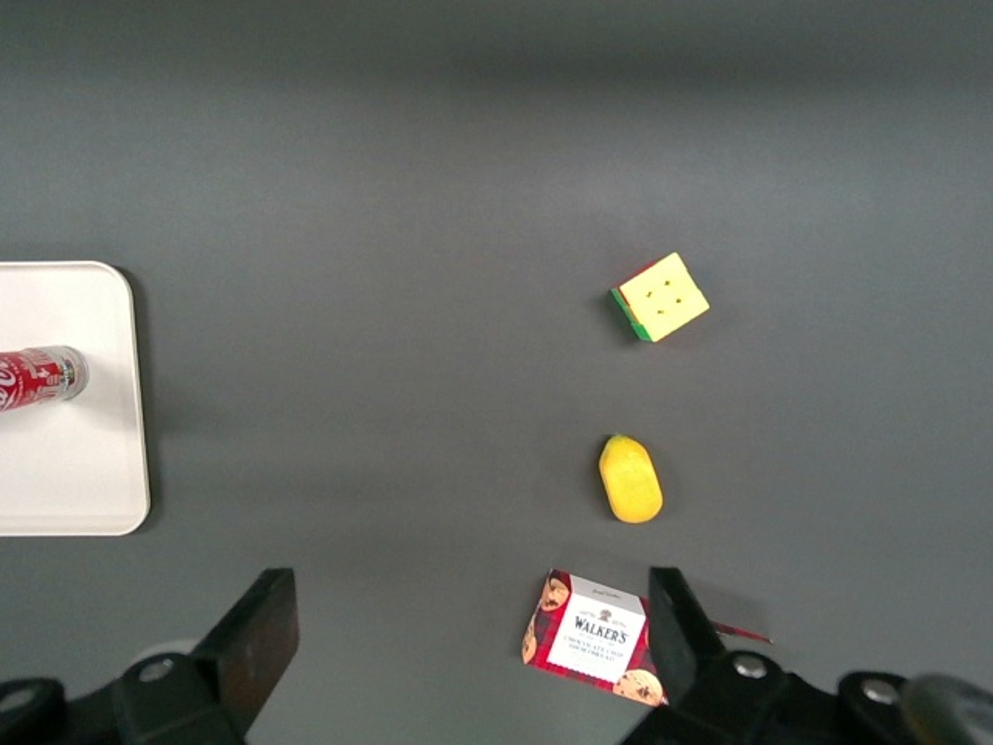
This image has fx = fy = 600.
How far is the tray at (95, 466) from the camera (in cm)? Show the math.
Real span: about 27.1 cm
Opposite edges: (75, 261), (75, 536)
Span in the image = 536 - 261 = 275 px
Depth = focal length * real span / span in the image = 600 * 27.1 / 275 = 59.1 cm
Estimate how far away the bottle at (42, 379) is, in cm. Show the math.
Real span: about 4.9 cm
Opposite edges: (37, 348), (46, 400)
Span in the image = sqrt((46 - 37)^2 + (400 - 348)^2) = 53 px
Depth = focal length * real span / span in the image = 600 * 4.9 / 53 = 55.5 cm
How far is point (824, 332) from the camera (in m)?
0.566
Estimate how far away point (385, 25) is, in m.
0.538
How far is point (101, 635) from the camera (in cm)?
61.0
